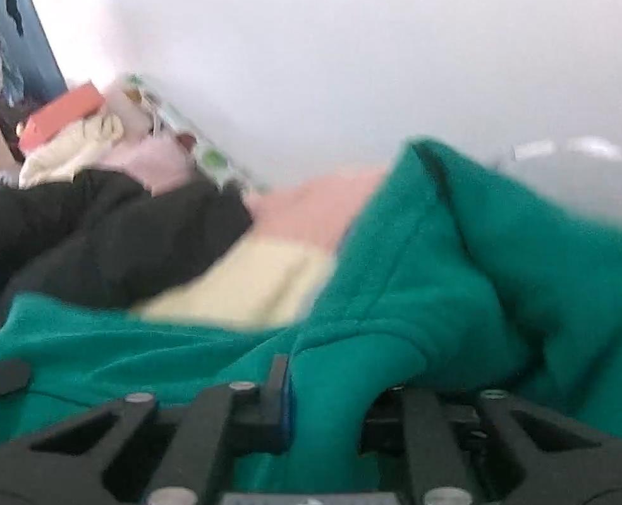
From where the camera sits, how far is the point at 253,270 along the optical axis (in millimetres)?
455

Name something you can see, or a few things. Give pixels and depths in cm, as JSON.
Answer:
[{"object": "black puffy jacket", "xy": [7, 254], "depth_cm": 59.0}]

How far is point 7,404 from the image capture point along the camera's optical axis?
0.881 ft

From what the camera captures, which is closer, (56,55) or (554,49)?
(554,49)

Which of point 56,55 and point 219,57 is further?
point 56,55

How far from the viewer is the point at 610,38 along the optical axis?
1.037 meters

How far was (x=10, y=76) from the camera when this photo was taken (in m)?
1.498

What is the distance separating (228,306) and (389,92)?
1.203m

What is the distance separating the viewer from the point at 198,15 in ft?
4.968

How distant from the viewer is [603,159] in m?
0.343

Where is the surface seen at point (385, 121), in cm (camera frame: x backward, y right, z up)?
(-149.3, 24.6, 43.2)

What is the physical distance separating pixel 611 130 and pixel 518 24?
0.430 metres

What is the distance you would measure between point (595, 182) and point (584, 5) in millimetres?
1072

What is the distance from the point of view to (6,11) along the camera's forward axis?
1.318 meters

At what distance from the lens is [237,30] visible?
4.911 feet

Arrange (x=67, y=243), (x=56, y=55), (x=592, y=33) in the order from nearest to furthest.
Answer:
1. (x=67, y=243)
2. (x=592, y=33)
3. (x=56, y=55)

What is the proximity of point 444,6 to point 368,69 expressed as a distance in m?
0.324

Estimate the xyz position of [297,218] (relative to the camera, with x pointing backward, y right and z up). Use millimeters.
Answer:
(-516, -15, 38)
